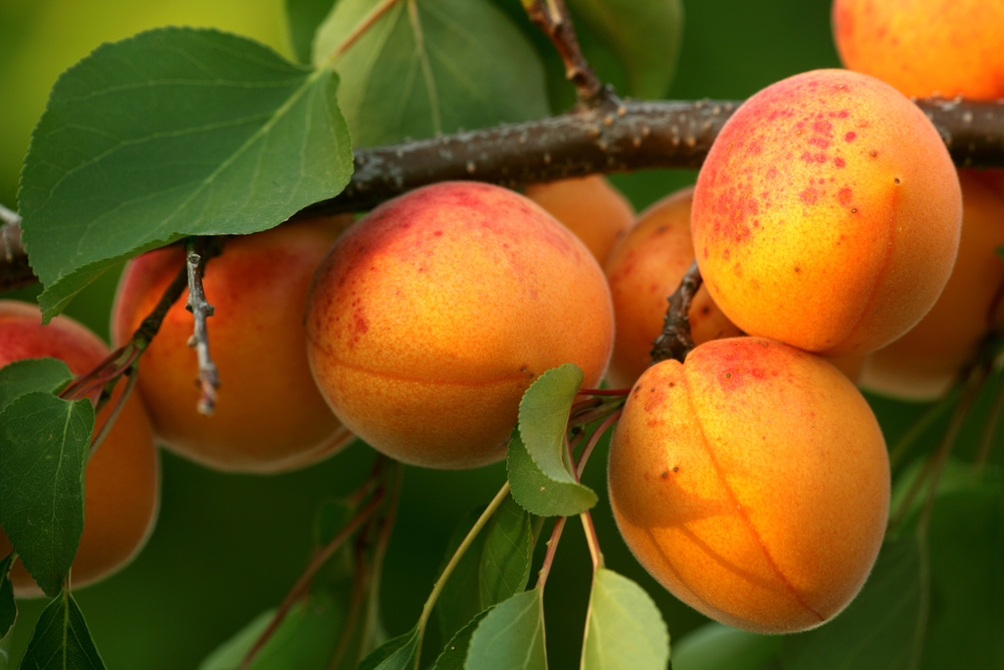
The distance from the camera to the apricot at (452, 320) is 8.1 inches.
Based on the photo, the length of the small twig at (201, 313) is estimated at 1.0 inches.
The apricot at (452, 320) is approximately 1.9 inches in width.
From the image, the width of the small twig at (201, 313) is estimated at 0.1 inches.
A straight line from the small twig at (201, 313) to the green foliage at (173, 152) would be 2.1 inches long.
